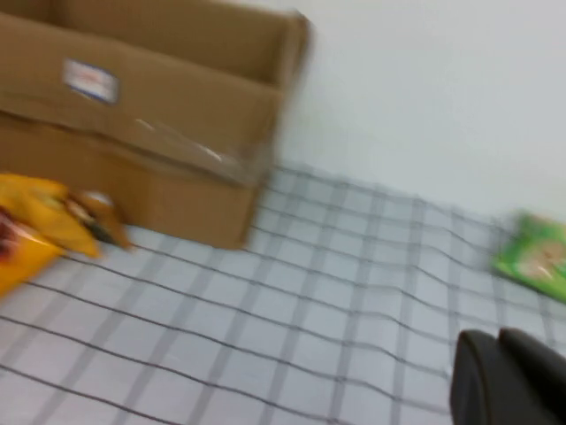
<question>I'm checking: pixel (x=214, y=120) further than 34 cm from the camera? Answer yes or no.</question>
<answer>Yes</answer>
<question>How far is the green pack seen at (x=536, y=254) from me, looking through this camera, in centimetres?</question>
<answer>56.1 cm</answer>
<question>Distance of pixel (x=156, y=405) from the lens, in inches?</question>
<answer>15.4 in</answer>
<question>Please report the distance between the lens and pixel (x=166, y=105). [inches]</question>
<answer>16.9 in</answer>
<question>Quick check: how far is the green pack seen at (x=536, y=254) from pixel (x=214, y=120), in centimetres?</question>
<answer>36.2 cm</answer>
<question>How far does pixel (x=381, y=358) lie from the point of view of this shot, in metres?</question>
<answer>0.466 m</answer>
